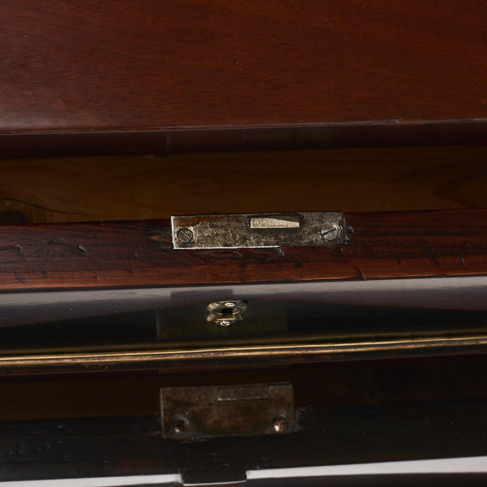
Estimate the camera's range to the tarnished metal hardware located at column 258, row 230. The camera is 30.0 centimeters from the tarnished metal hardware located at column 258, row 230.
Any idea how far pixel column 96, row 329 is from the tarnished metal hardware located at column 258, row 230? About 8.8 centimeters, straight-line.
Estimate the camera's range to pixel column 96, row 329. That's 32.5 centimeters.
